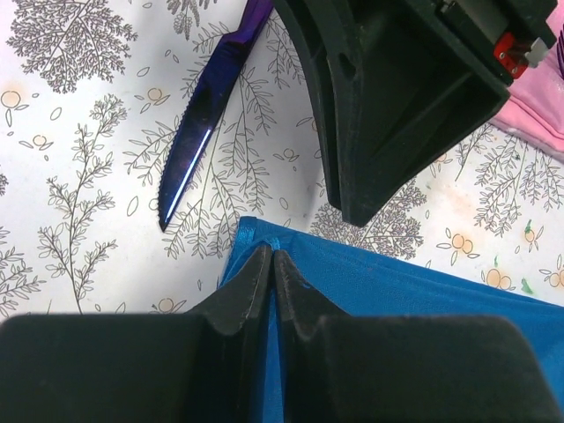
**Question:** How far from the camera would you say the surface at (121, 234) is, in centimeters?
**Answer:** Roughly 18.4 centimeters

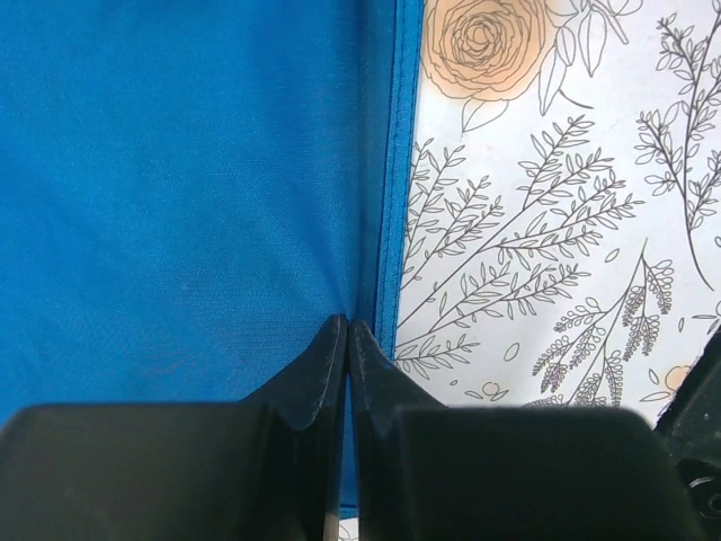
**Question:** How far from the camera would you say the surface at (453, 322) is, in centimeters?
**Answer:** Roughly 15.9 centimeters

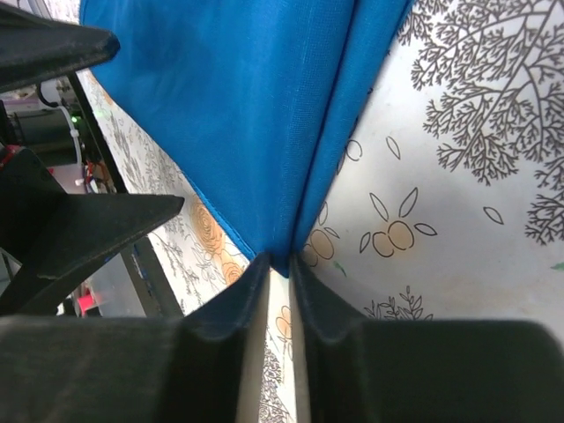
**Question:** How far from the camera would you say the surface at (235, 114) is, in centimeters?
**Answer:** Roughly 14.8 centimeters

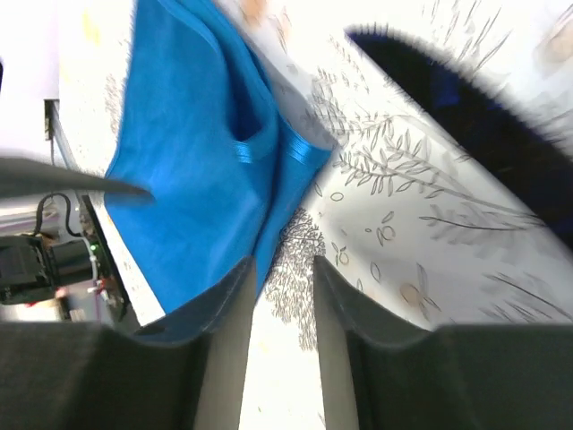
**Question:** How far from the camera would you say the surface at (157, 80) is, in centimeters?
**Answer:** Roughly 28.0 centimeters

